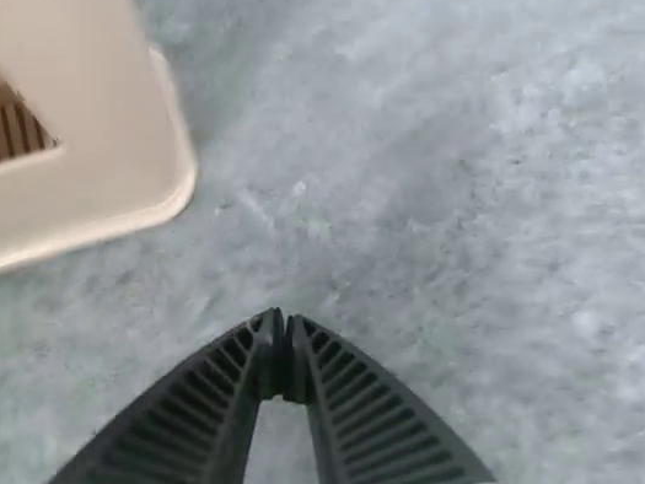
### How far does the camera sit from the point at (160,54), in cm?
19.7

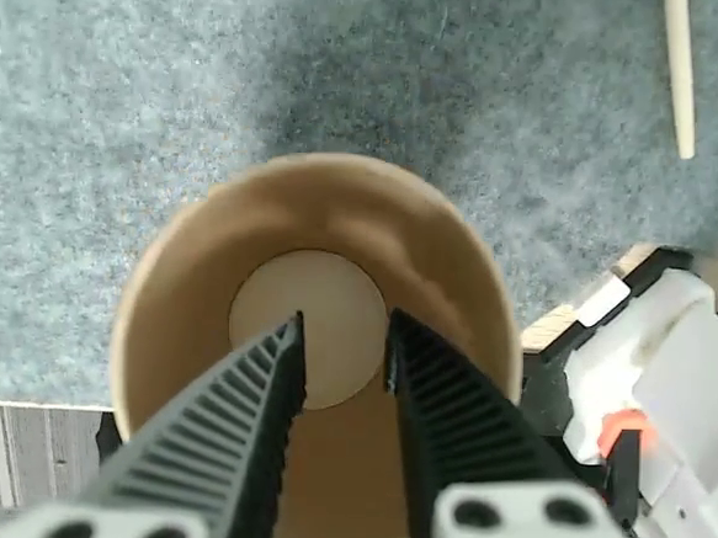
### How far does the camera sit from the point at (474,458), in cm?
8.6

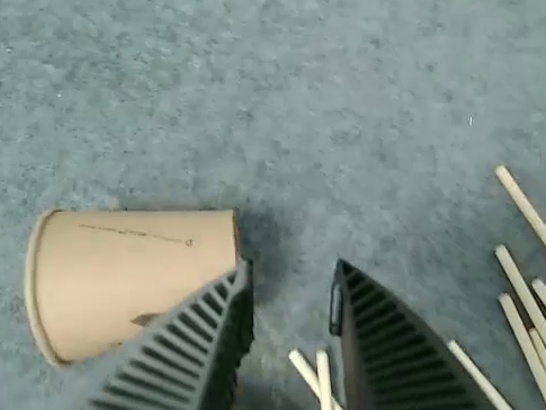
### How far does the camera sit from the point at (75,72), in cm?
32.2

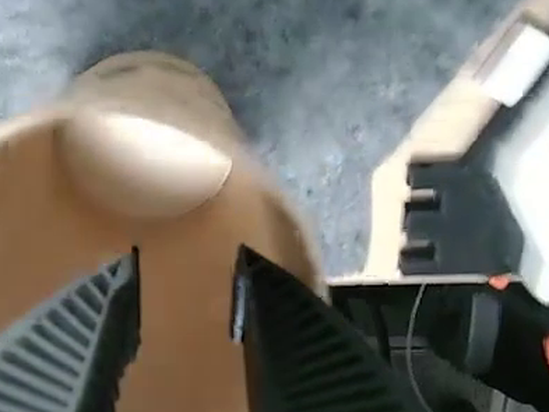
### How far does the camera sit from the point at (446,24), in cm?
17.9

